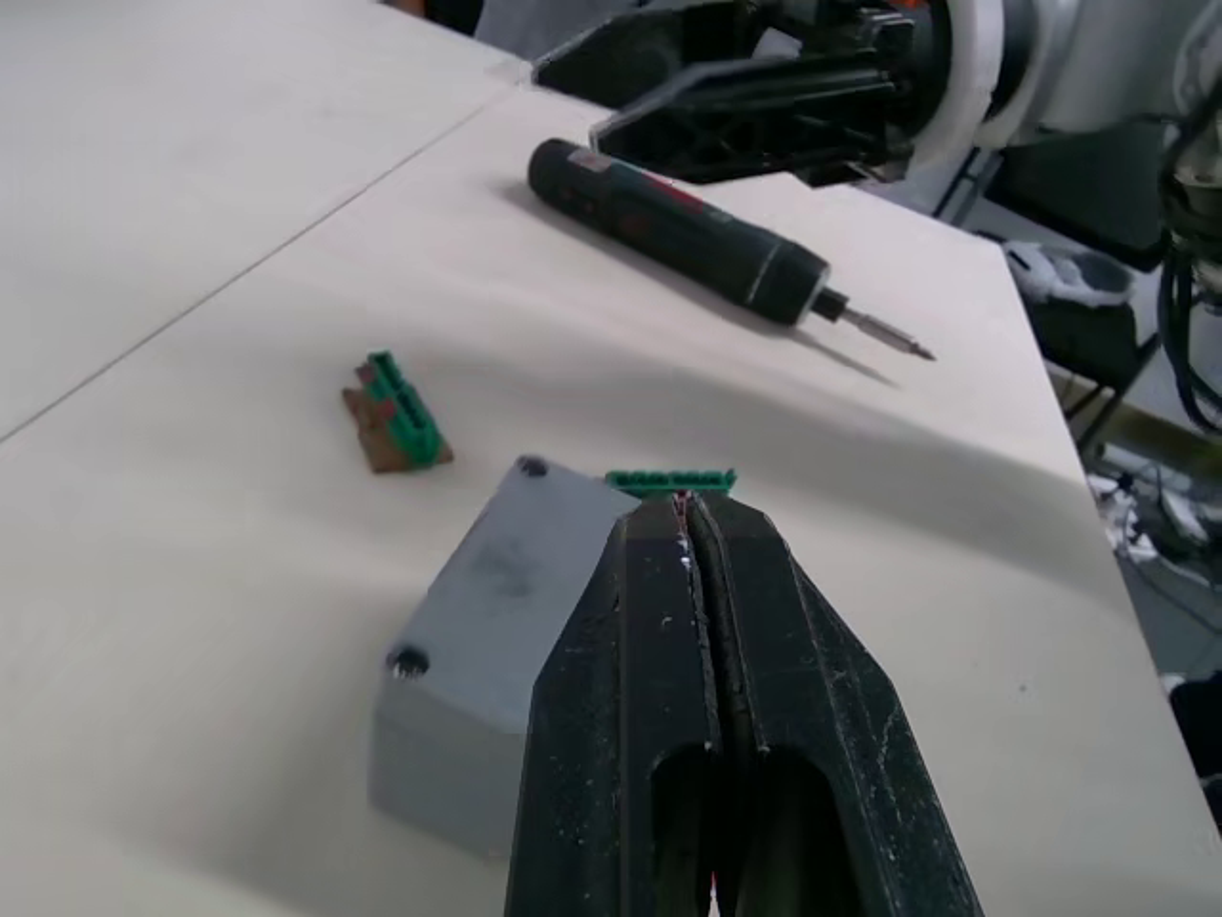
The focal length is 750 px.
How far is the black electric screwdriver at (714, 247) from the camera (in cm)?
38.4
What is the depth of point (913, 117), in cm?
22.0
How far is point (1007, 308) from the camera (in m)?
0.480
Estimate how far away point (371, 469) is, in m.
0.234
